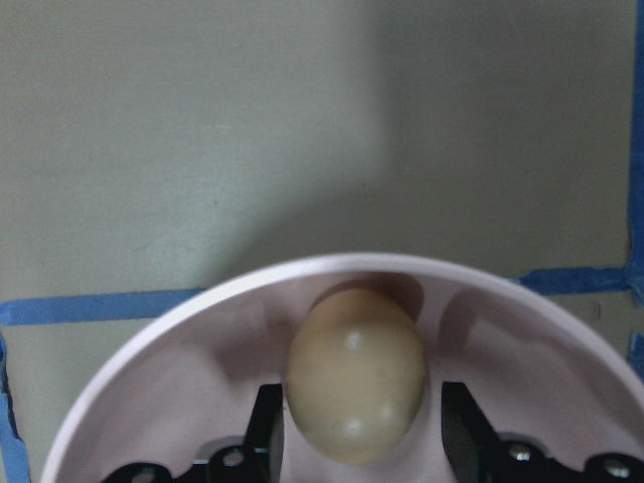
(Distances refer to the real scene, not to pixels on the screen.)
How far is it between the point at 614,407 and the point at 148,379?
0.171m

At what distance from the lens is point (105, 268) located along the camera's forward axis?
16.8 centimetres

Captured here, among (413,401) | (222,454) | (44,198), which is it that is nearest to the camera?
(222,454)

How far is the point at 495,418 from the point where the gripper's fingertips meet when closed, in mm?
50

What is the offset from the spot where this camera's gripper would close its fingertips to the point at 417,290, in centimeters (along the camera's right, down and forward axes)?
(2.1, -4.1, 0.7)

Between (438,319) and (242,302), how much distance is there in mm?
70

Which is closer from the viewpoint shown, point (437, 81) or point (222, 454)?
point (222, 454)

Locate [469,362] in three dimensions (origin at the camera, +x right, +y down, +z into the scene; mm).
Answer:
(52, 43, 167)

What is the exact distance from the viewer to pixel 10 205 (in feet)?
0.538

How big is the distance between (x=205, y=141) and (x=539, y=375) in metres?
0.145

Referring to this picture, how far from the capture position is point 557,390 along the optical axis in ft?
0.555

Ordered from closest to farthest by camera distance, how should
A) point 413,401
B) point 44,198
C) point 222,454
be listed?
1. point 222,454
2. point 413,401
3. point 44,198

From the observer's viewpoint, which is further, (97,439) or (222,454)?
(97,439)

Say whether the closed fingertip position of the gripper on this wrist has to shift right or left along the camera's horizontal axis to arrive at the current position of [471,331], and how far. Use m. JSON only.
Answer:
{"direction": "right", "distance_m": 0.040}

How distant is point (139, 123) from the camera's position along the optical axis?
0.523 feet

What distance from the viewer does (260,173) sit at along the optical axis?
16.2cm

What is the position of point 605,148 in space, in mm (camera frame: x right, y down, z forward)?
(97, -33, 160)

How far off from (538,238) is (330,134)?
0.271ft

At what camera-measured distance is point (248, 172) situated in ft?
0.532

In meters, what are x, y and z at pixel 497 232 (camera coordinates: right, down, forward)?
(0.061, -0.004, 0.165)

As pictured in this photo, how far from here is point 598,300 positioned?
16.9 cm

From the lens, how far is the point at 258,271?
0.167m

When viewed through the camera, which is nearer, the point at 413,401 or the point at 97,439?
the point at 413,401

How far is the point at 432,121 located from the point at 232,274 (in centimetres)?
8.8

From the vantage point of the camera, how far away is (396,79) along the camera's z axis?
0.157 metres

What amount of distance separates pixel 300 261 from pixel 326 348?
0.036 metres
